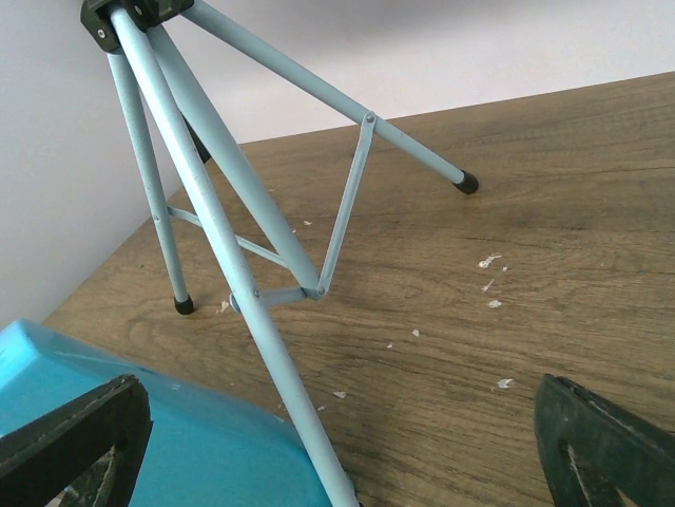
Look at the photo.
[INFO] point x=230, y=243 distance from lens (millimeters): 209
[INFO] point x=332, y=242 depth value (millimeters): 340
[INFO] point x=311, y=390 range from camera (millimeters): 325
[INFO] 3D distance between point x=311, y=390 and point x=496, y=477 (millimeters): 146
[INFO] point x=501, y=211/point x=273, y=54 farther from lens: point x=501, y=211
[INFO] point x=496, y=477 depth from viewpoint (millimeters): 230
